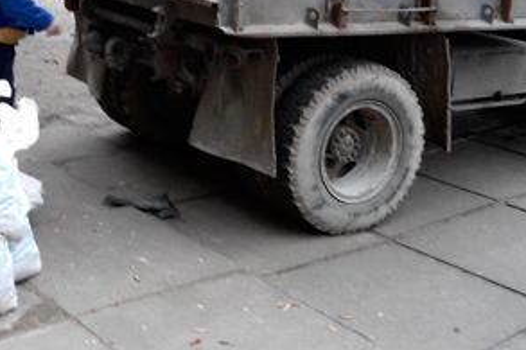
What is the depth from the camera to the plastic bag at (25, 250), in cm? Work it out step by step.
Edges: (26, 225), (35, 276)
Actual size across the line of sight ≈ 23.1 cm
Apparent size = sqrt((35 - 26)^2 + (276 - 225)^2) = 52 px
Focal length ≈ 930 px
Depth = focal length * actual size / apparent size = 930 * 23.1 / 52 = 413.1 cm
